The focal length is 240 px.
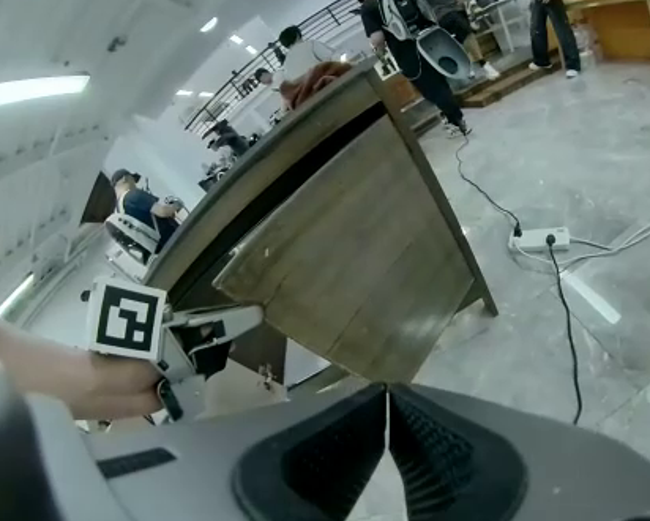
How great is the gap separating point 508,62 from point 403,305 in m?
3.672

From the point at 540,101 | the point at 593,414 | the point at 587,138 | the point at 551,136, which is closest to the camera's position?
the point at 593,414

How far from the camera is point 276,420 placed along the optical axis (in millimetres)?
77

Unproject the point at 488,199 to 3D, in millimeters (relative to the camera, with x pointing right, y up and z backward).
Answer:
(794, 317, -979)

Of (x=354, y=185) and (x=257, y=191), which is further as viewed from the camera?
(x=257, y=191)

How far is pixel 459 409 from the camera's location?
69 mm

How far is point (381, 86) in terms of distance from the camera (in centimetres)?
32.6

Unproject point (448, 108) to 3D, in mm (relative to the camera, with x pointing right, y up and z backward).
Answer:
(997, 1353, -1671)

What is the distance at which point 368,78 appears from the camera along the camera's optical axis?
321mm

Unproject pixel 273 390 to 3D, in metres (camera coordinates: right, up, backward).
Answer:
(-0.186, -0.427, -0.752)

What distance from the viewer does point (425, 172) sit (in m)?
0.399

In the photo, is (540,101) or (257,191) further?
(540,101)

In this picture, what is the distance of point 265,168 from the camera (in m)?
0.402

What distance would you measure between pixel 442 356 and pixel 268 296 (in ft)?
2.026

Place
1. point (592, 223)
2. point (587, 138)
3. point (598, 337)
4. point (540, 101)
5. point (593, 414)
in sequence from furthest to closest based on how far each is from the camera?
point (540, 101) → point (587, 138) → point (592, 223) → point (598, 337) → point (593, 414)

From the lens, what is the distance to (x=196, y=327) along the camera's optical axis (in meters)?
0.246

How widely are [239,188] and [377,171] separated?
0.242 m

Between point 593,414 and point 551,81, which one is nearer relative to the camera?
point 593,414

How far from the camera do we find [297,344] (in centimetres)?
91.0

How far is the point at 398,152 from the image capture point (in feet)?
1.232

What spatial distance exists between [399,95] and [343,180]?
104.19 inches

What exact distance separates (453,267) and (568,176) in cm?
90.8

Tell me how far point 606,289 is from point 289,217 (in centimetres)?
84.0
